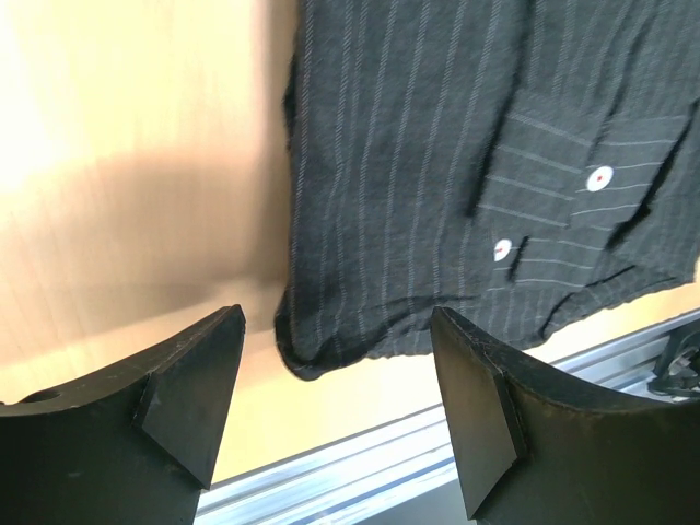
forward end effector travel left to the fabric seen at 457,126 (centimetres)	5.3
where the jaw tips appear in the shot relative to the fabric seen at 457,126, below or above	below
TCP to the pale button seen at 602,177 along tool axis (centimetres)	7.1
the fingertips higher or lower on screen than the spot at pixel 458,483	higher
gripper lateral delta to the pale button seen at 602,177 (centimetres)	11.9 right
